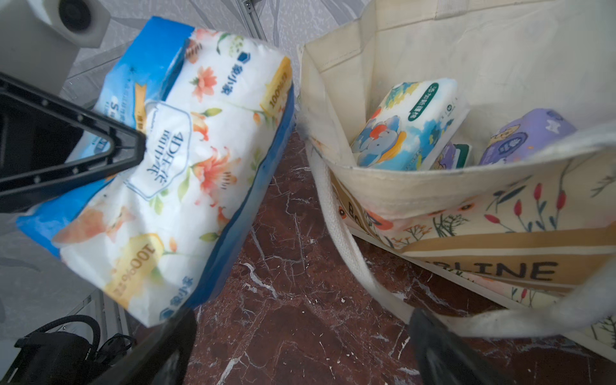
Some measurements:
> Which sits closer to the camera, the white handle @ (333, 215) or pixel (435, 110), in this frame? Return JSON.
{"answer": "white handle @ (333, 215)"}
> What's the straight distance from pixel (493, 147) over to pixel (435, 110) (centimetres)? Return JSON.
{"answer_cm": 7.6}
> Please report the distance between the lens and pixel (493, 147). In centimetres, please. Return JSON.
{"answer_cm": 23.5}
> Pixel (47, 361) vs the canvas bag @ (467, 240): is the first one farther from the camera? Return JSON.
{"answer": true}
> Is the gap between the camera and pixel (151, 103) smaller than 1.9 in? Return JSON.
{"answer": false}
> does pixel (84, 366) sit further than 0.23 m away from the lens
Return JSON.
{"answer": true}
